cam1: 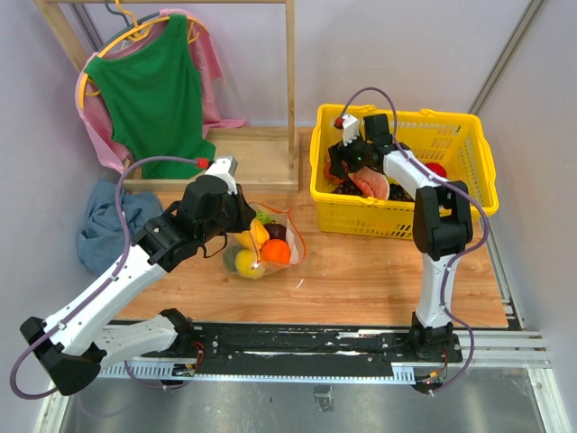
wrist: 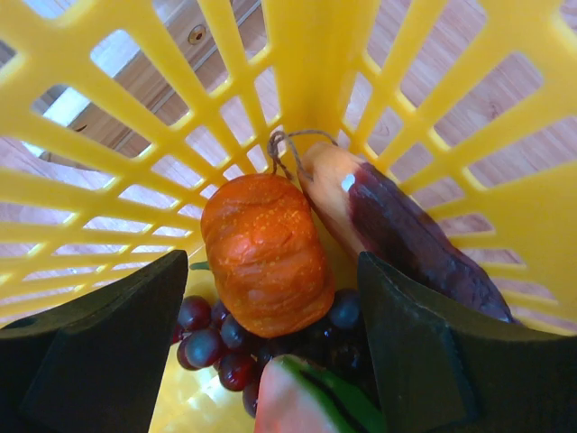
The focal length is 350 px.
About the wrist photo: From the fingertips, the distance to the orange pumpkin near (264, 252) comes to 9 millimetres.
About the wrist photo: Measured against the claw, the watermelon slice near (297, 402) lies right.
